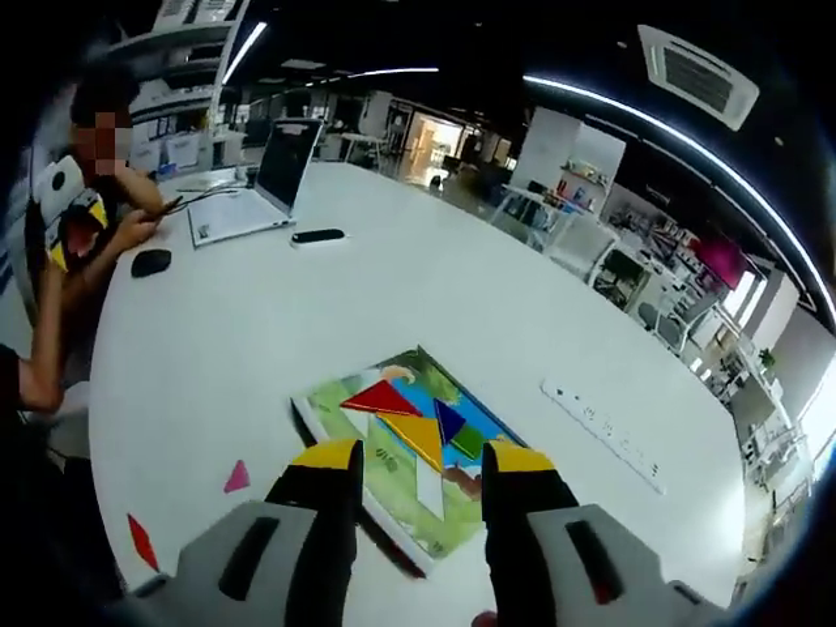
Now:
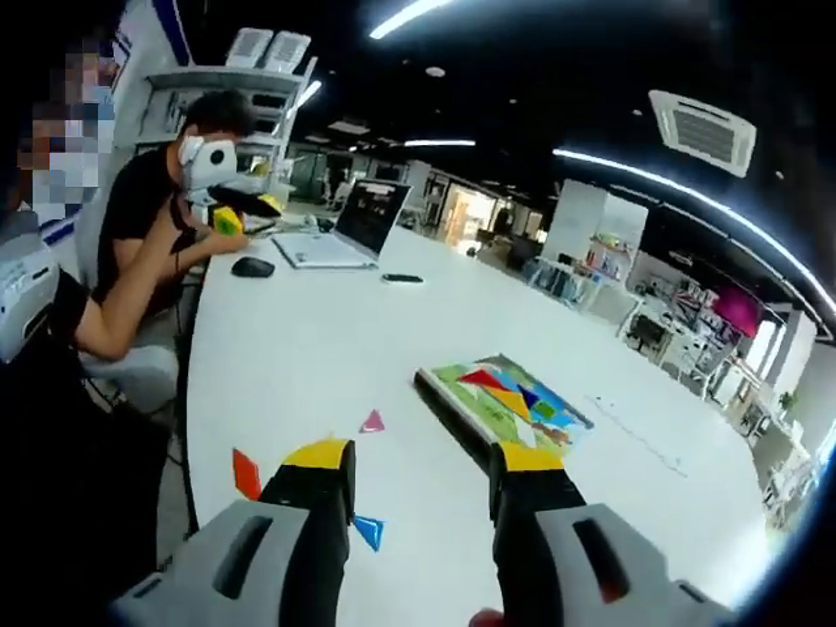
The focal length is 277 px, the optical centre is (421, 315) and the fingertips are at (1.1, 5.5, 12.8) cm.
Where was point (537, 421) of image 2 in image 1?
[453, 465]
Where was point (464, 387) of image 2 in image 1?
[350, 417]
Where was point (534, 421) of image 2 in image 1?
[449, 465]
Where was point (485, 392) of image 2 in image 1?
[380, 422]
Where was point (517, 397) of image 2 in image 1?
[429, 425]
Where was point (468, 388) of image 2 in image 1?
[355, 419]
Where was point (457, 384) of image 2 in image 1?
[341, 413]
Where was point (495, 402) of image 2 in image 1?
[393, 440]
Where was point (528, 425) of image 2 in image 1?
[436, 474]
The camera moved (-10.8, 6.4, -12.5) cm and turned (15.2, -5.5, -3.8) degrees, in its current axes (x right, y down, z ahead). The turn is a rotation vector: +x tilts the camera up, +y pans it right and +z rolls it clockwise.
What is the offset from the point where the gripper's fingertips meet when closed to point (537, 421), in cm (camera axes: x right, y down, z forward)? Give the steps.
In image 1: (453, 465)
Lens distortion: significant, but it mostly cancels in the depth
Corrected for the turn = (453, 465) rotated by (-15.2, 5.5, 3.8) degrees = (475, 586)
Disparity in y = 586 - 421 = 165 px
Pixels from centre = 586 - 315 = 271 px
Depth = (focal length * move down - pixels from centre * move ahead) / disparity = (277 * 6.4 - 271 * (-12.5)) / 165 = (1772.8 - (-3387.5)) / 165 = 5160.3 / 165 = 31.3 cm
Right of the camera: about 14.8 cm
Down from the camera: about 13.6 cm
From the fingertips = (right, down, depth) - fingertips = (14.8, 13.6, 31.3) - (1.1, 5.5, 12.8) = (13.7, 8.1, 18.5) cm
Between the fingers? no
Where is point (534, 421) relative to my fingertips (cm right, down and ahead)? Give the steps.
In image 1: (449, 465)
Lens distortion: significant, but it mostly cancels in the depth
Corrected for the turn = (449, 465) rotated by (-15.2, 5.5, 3.8) degrees = (470, 586)
Disparity in y = 586 - 421 = 165 px
Pixels from centre = 586 - 315 = 271 px
Depth = (focal length * move down - pixels from centre * move ahead) / disparity = (277 * 6.4 - 271 * (-12.5)) / 165 = (1772.8 - (-3387.5)) / 165 = 5160.3 / 165 = 31.3 cm
Right of the camera: about 14.4 cm
Down from the camera: about 13.5 cm
From the fingertips = (right, down, depth) - fingertips = (14.4, 13.5, 31.3) - (1.1, 5.5, 12.8) = (13.3, 8.0, 18.5) cm
Between the fingers? no
